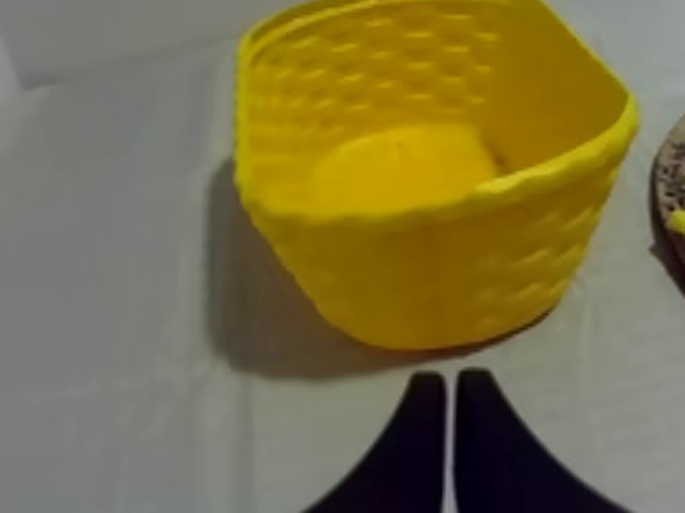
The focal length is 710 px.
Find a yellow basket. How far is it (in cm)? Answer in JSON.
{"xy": [423, 252], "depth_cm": 29.7}
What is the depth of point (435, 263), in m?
0.30
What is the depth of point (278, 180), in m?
0.42
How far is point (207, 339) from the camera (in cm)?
38.5
